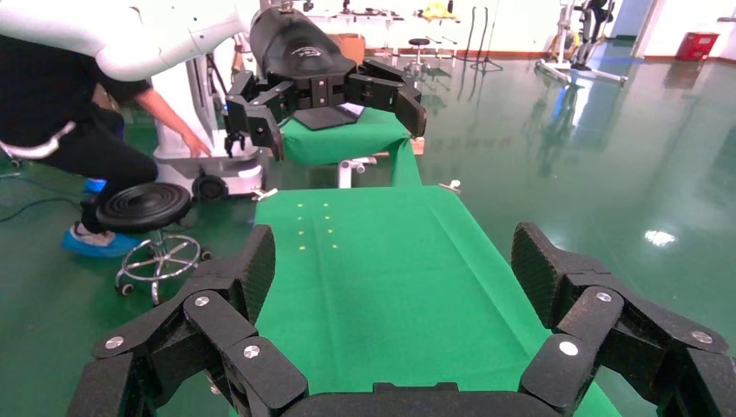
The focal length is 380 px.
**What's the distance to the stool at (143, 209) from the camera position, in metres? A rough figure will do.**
Around 1.20 m.

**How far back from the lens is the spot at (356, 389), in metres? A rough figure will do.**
About 0.57 m.

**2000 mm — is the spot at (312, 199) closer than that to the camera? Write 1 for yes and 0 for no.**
1

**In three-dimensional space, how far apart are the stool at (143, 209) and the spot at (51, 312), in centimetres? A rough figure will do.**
Approximately 55 cm.

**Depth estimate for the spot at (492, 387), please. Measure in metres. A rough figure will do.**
0.58 m.

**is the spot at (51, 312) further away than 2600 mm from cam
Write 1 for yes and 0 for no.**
0

